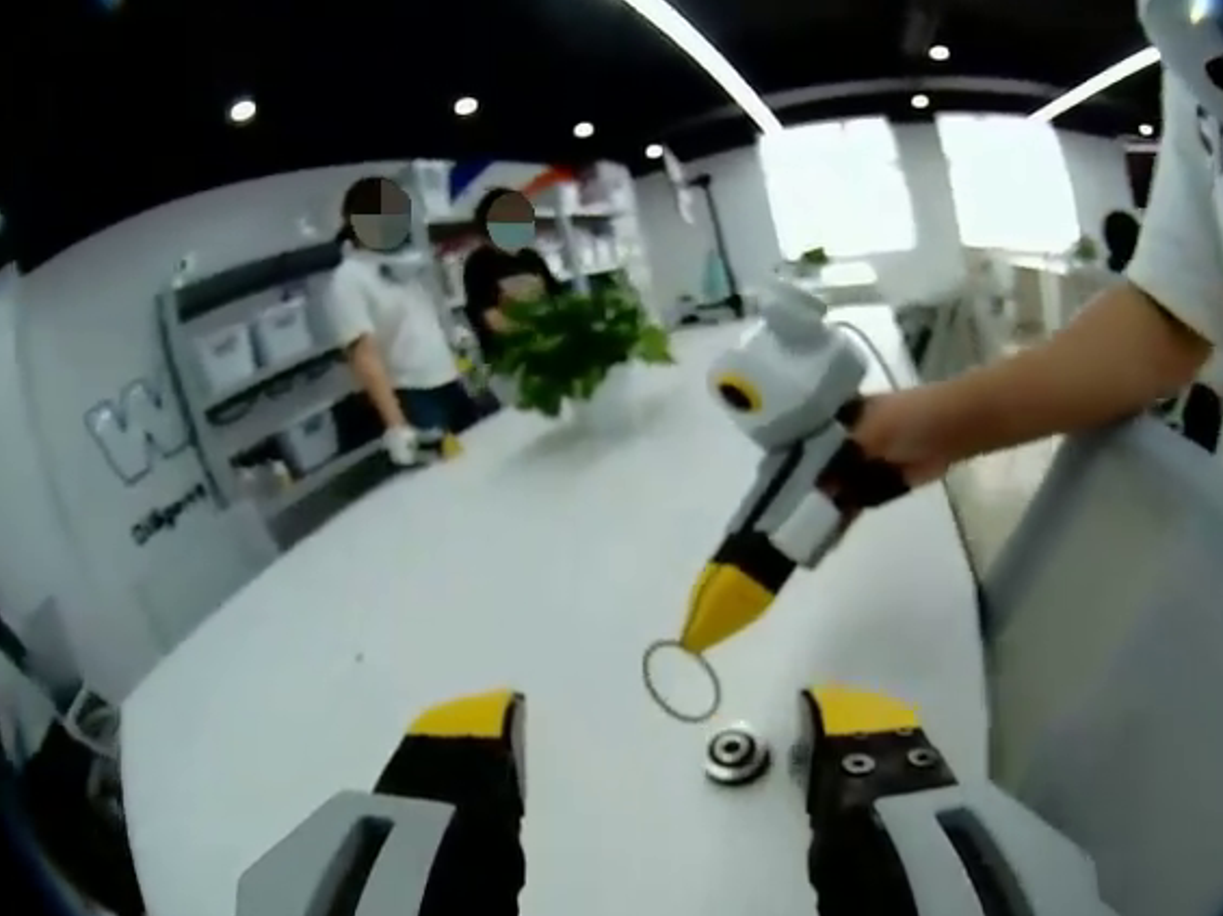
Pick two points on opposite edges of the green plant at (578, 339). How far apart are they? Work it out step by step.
Actual size ≈ 29.0 cm
Edges: (504, 374), (643, 309)
Size in the image = √((643 − 504)² + (374 − 309)²) = 153 px
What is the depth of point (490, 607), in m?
0.472
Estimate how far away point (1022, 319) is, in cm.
324.1
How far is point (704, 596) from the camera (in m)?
0.219
